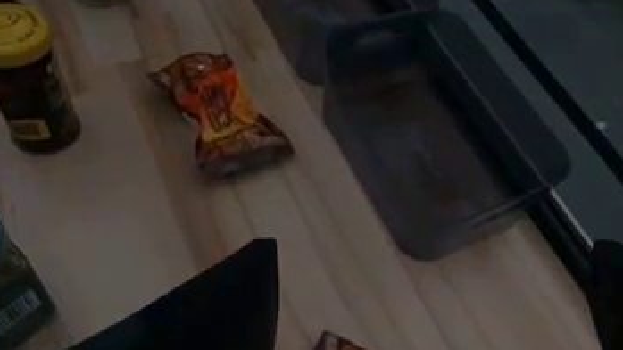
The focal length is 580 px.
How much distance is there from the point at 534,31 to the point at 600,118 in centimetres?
41.0

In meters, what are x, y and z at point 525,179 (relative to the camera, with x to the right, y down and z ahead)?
(0.182, 0.004, 0.476)

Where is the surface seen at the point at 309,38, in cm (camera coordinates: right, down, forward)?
(0.0, -12.0, 51.5)

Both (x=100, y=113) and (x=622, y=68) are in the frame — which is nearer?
(x=100, y=113)

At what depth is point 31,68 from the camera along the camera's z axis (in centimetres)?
40.3

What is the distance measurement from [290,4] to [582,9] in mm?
1932

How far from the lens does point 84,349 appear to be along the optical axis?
70mm

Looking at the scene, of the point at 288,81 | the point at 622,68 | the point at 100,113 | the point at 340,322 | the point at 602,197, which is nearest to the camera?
the point at 340,322

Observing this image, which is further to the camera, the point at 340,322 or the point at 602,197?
the point at 602,197

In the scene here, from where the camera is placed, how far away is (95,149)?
1.576 feet

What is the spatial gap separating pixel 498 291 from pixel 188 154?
27.3 cm

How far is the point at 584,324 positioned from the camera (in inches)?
17.44

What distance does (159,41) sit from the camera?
55.4 centimetres

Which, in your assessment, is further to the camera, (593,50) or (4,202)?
(593,50)

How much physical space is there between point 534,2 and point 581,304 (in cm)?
187.7

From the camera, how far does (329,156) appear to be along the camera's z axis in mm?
505

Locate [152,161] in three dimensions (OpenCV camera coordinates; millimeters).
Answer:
(-124, -11, 480)

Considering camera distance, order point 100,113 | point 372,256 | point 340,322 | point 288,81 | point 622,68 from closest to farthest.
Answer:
point 340,322, point 372,256, point 100,113, point 288,81, point 622,68

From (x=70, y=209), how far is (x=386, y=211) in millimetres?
234

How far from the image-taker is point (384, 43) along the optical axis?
520 mm

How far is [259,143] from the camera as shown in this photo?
1.580 ft

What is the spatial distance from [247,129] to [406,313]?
0.195m

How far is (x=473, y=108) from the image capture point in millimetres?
520
